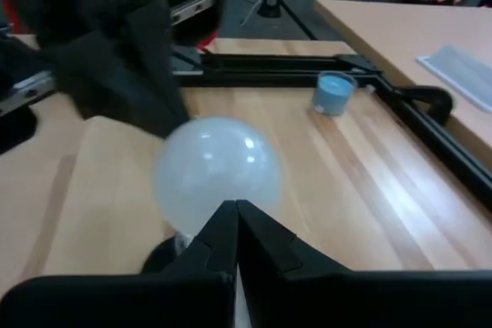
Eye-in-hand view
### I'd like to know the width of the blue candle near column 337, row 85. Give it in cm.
4.4 cm.

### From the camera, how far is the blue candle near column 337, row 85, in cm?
40.1 cm.

